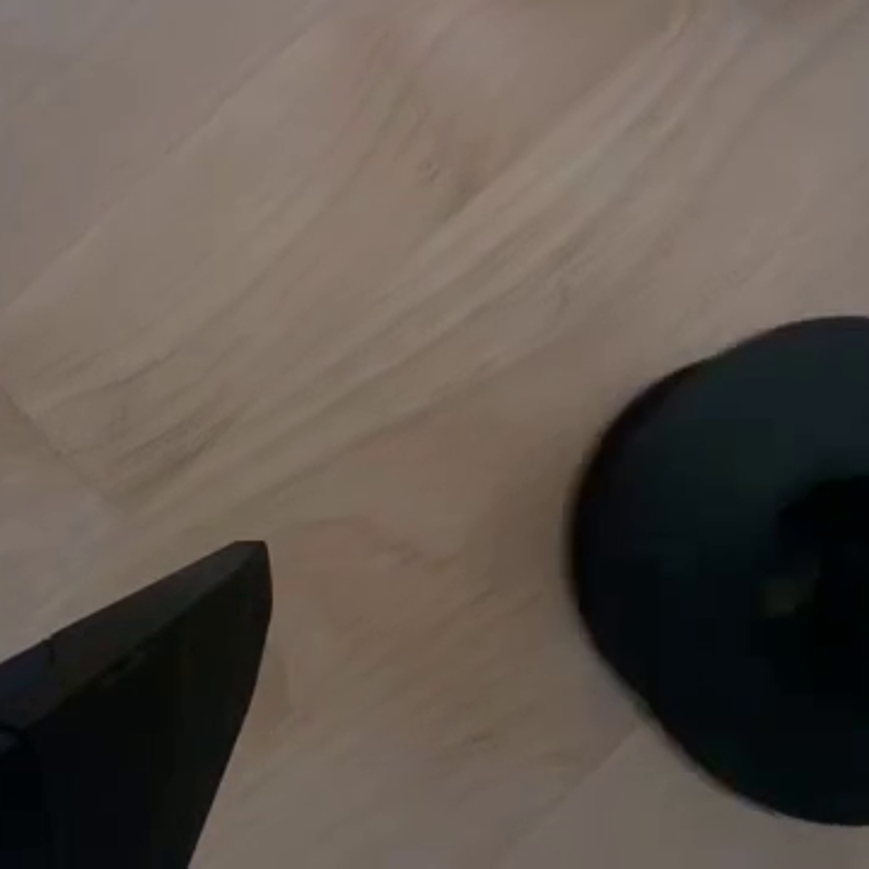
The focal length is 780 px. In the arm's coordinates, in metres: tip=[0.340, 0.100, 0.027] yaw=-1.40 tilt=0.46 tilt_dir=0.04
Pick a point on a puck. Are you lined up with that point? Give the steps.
Puck: at (829, 568)
Spot straight below the gripper: (517, 566)
Offset right in the image ≈ 0.039 m
Offset up in the image ≈ 0.001 m
Image right, in the arm's axes = (cos(yaw), sin(yaw)) = (cos(-1.40), sin(-1.40)) = (0.170, -0.985)
Image up, in the arm's axes = (-sin(yaw), cos(yaw)) = (0.985, 0.170)
Move = offset right × image right + offset up × image up = 0.039 × (0.170, -0.985) + 0.001 × (0.985, 0.170) = (0.008, -0.038) m
Target = tip + move = (0.340, 0.100) + (0.008, -0.038) = (0.348, 0.062) m
Length of the move = √(0.008² + (-0.038)²) = 0.039 m
Lined up (within 0.02 m)? 0.039 ≥ 0.02, so no
